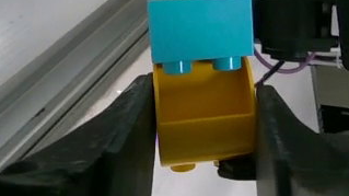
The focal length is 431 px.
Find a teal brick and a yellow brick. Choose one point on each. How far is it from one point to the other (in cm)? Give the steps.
Teal brick: at (200, 29), depth ≈ 13.2 cm
Yellow brick: at (204, 115), depth ≈ 13.7 cm
Offset in the image plane ≈ 2.7 cm
Depth offset = 13.7 - 13.2 = 0.5 cm
Distance = √(offset in the image plane² + depth offset²) = √(2.7² + 0.5²) = 2.7 cm
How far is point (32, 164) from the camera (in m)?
0.07
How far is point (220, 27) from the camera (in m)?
0.13
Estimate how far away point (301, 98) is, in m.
0.90
